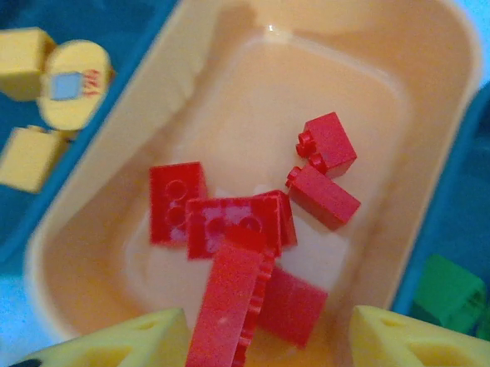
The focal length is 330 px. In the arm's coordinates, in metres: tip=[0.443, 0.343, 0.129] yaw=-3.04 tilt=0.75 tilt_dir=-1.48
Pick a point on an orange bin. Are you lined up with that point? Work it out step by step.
Orange bin: pixel (274, 91)
Going straight down, the gripper lands at: (265, 312)
Offset right in the image ≈ 0.009 m
Offset up in the image ≈ 0.147 m
Image right, in the arm's axes = (cos(yaw), sin(yaw)) = (cos(-3.04), sin(-3.04)) = (-0.995, -0.101)
Image up, in the arm's axes = (-sin(yaw), cos(yaw)) = (0.101, -0.995)
Move = offset right × image right + offset up × image up = 0.009 × (-0.995, -0.101) + 0.147 × (0.101, -0.995) = (0.006, -0.147) m
Goal = tip + move = (0.443, 0.343) + (0.006, -0.147) = (0.449, 0.196) m
Distance to move = √(0.006² + (-0.147)²) = 0.147 m
Lined up (within 0.02 m)? 0.147 ≥ 0.02, so no
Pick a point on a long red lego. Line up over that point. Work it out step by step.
Long red lego: pixel (229, 312)
Going straight down, the gripper lands at: (265, 312)
Offset right in the image ≈ -0.016 m
Offset up in the image ≈ 0.002 m
Image right, in the arm's axes = (cos(yaw), sin(yaw)) = (cos(-3.04), sin(-3.04)) = (-0.995, -0.101)
Image up, in the arm's axes = (-sin(yaw), cos(yaw)) = (0.101, -0.995)
Move = offset right × image right + offset up × image up = -0.016 × (-0.995, -0.101) + 0.002 × (0.101, -0.995) = (0.016, 0.000) m
Goal = tip + move = (0.443, 0.343) + (0.016, 0.000) = (0.459, 0.343) m
Distance to move = √(0.016² + 0.000²) = 0.016 m
Already lined up (within 0.02 m)? 0.016 < 0.02, so yes
